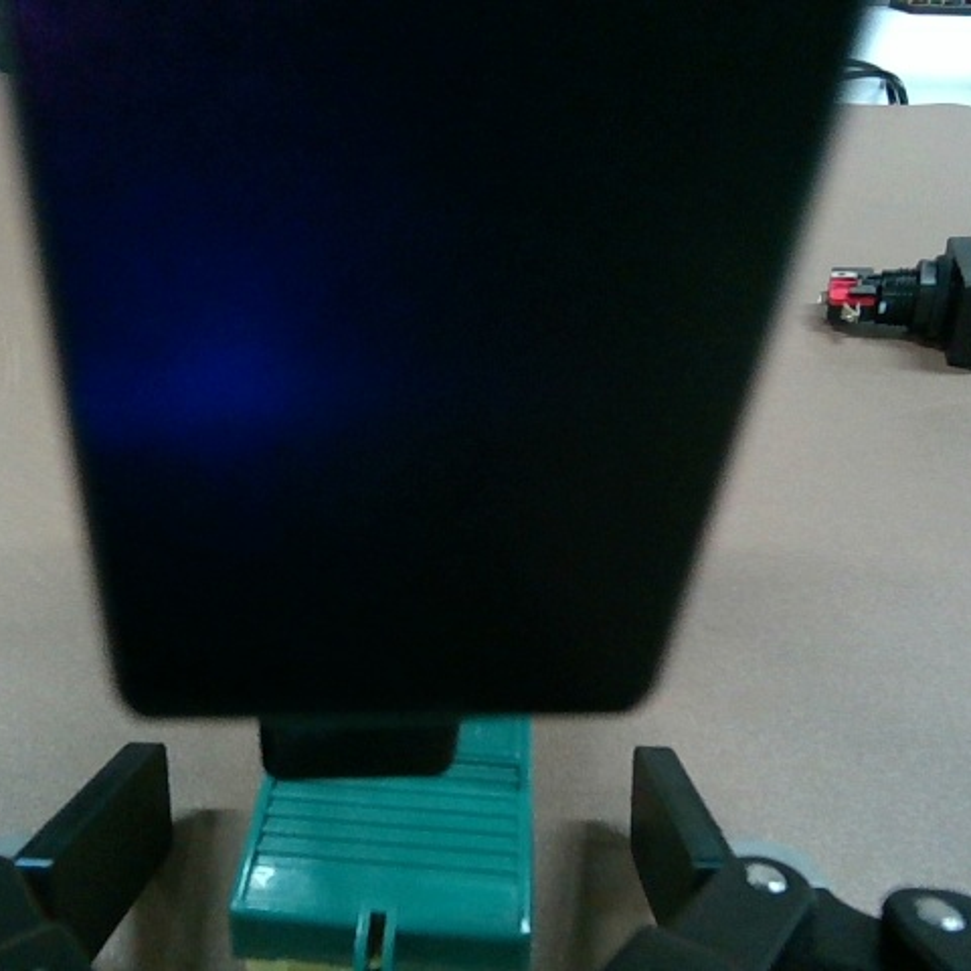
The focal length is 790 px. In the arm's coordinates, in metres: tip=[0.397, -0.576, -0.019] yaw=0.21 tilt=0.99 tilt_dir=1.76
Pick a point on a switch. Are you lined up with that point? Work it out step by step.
Switch: at (385, 860)
Where the gripper would land if lowered straight down: (402, 790)
Offset right in the picture ≈ 0.000 m
Offset up in the picture ≈ -0.035 m
Picture right, in the arm's axes = (cos(yaw), sin(yaw)) = (cos(0.21), sin(0.21)) = (0.978, 0.208)
Picture up, in the arm's axes = (-sin(yaw), cos(yaw)) = (-0.208, 0.978)
Move = offset right × picture right + offset up × picture up = 0.000 × (0.978, 0.208) + (-0.035) × (-0.208, 0.978) = (0.007, -0.034) m
Goal = tip + move = (0.397, -0.576) + (0.007, -0.034) = (0.404, -0.610) m
Length of the move = √(0.007² + (-0.034)²) = 0.035 m
Lined up (within 0.02 m)? 0.035 ≥ 0.02, so no
